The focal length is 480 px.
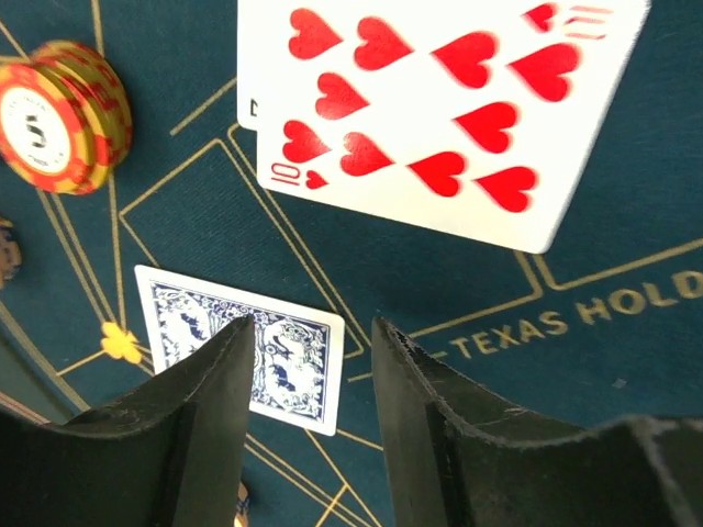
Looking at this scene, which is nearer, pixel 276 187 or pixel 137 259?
pixel 276 187

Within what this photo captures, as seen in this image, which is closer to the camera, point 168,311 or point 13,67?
point 13,67

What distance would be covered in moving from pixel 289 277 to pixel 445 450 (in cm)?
10.9

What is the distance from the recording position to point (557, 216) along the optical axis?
131 millimetres

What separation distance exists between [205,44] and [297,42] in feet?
0.095

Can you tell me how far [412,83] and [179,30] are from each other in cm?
7.0

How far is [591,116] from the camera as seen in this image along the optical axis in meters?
0.117

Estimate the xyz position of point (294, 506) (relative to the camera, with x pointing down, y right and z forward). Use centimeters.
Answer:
(12.2, -2.9, 23.4)

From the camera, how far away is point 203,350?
0.109 m

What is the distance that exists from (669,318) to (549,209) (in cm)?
4.5

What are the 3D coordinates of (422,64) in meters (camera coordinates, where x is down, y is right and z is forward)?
(-0.050, 0.017, 0.122)

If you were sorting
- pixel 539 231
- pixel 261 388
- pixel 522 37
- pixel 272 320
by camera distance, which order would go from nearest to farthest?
pixel 522 37
pixel 539 231
pixel 272 320
pixel 261 388

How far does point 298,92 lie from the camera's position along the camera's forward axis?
134 mm

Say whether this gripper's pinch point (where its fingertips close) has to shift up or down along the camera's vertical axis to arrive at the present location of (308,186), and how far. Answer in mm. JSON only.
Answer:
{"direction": "up", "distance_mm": 52}

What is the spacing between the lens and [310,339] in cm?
17.7

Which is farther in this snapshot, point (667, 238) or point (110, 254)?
point (110, 254)

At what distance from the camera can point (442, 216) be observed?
0.140 meters

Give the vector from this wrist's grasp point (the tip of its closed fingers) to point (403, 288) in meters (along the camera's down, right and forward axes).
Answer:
(-0.020, 0.030, 0.008)

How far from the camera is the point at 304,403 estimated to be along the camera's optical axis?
19.5 centimetres

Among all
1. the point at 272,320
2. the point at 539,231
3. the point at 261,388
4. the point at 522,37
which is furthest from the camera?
the point at 261,388

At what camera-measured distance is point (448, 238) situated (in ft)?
0.469

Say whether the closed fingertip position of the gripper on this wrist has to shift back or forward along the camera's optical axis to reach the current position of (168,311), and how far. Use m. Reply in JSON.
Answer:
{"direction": "forward", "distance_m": 0.046}

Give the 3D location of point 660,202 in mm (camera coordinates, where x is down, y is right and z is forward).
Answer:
(-15, 76, 122)

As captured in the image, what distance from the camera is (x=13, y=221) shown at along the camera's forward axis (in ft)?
0.648

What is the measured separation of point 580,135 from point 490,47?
0.100ft

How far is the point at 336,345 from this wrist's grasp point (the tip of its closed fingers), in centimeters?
2.8

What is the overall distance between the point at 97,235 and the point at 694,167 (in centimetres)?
19.6
